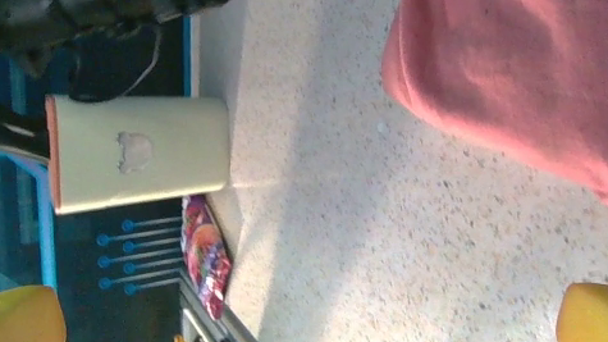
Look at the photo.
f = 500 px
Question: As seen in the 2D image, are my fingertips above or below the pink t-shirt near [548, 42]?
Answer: below

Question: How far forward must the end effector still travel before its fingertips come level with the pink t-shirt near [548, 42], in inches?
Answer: 5.7

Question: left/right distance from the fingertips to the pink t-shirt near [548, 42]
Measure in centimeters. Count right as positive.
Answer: +10.6

